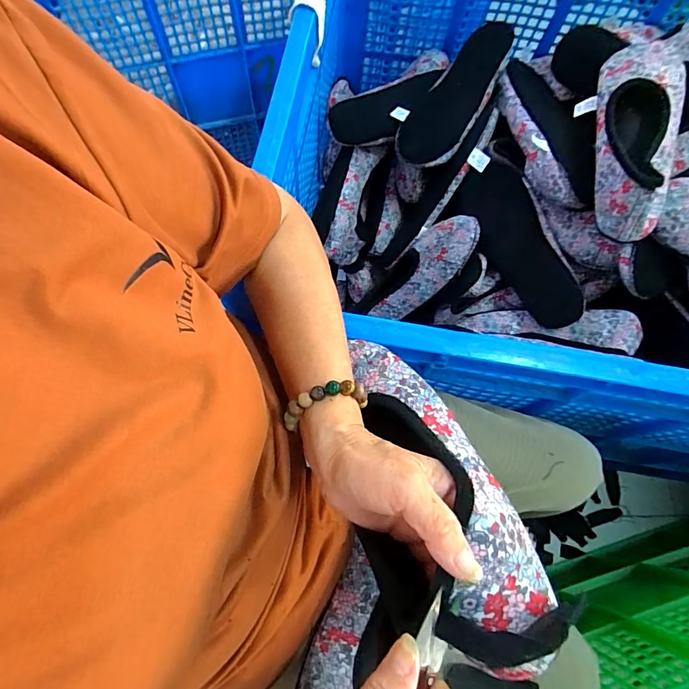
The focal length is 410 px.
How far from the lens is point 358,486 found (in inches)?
8.56

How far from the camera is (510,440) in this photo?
0.432m

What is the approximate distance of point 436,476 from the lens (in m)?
0.229

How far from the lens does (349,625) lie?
0.336 m

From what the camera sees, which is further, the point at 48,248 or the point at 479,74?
the point at 479,74

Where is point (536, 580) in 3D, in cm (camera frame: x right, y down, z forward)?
(10.2, 12.6, 21.7)

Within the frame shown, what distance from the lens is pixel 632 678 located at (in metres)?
0.419

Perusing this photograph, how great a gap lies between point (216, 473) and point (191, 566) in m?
0.047

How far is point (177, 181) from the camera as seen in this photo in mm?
232

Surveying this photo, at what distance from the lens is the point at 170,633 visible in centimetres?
18.8

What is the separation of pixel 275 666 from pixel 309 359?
0.266 metres

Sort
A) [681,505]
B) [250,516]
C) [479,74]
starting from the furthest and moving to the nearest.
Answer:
[681,505] → [479,74] → [250,516]

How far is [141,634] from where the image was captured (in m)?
0.176

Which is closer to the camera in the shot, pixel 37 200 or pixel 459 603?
pixel 37 200

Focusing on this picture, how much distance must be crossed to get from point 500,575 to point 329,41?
0.920 metres

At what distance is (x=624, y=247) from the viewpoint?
0.565 metres

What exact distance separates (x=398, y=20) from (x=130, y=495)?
87.1 cm

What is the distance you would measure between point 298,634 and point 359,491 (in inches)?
8.05

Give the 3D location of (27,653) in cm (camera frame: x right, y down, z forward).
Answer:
(-12.7, 12.4, 14.7)

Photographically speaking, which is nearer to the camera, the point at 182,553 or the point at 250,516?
the point at 182,553

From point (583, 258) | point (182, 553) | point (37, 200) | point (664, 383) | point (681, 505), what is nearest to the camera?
point (37, 200)

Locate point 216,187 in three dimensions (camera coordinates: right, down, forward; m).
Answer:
(-0.080, -0.095, 0.259)

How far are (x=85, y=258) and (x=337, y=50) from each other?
0.843 m
